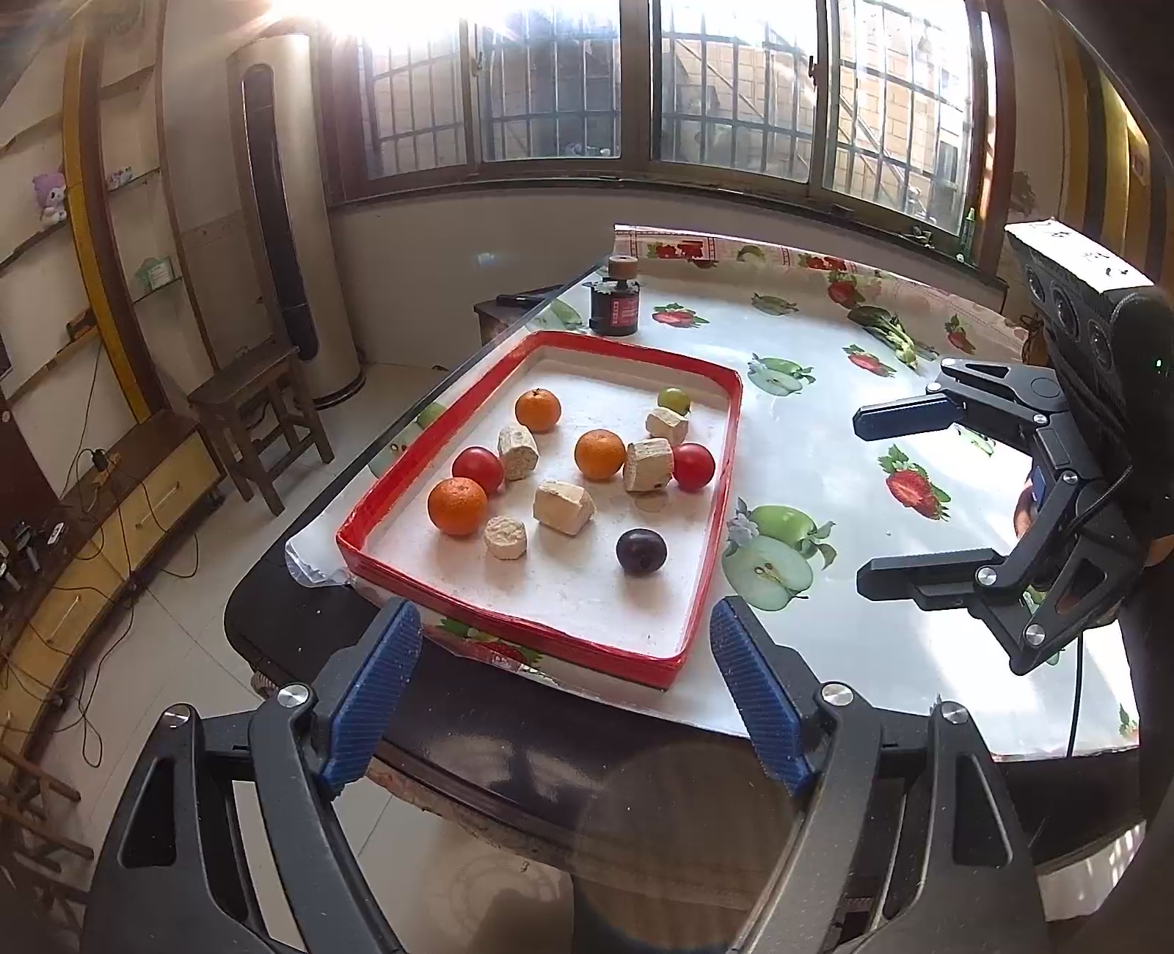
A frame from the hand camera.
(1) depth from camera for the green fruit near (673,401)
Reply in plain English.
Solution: The photo places the green fruit near (673,401) at a depth of 35.9cm.
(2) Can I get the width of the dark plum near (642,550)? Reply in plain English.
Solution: To fit around the dark plum near (642,550), the fingers should spread 2.8cm.
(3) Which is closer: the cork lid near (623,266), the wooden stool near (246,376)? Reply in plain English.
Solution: In the depth comparison of the cork lid near (623,266) and the wooden stool near (246,376), the closer one is the cork lid.
